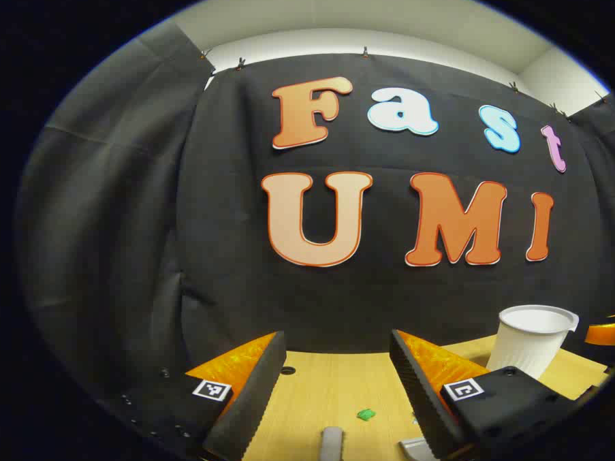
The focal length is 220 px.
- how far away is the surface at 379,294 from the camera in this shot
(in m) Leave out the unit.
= 0.562
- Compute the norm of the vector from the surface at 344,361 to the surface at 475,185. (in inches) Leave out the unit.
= 30.0
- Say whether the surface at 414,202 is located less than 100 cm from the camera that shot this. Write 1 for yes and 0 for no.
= 1
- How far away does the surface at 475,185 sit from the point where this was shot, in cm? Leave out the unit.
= 48.8
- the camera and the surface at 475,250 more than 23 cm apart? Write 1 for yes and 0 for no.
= 1
